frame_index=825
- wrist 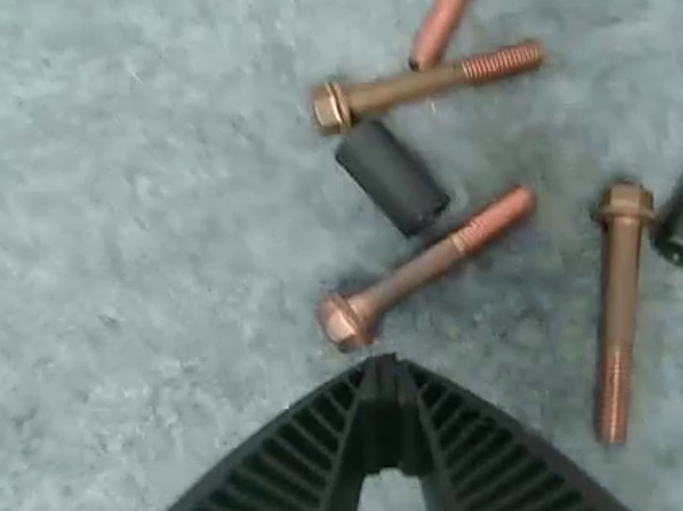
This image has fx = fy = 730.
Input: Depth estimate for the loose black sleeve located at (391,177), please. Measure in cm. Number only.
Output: 21.4
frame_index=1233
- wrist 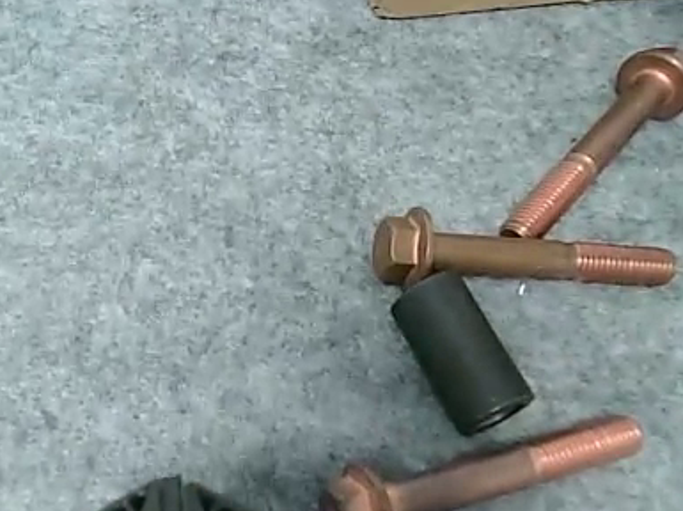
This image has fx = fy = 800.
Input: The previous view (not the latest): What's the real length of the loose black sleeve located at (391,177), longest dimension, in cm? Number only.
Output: 3.6
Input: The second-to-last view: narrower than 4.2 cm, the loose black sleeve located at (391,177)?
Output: yes
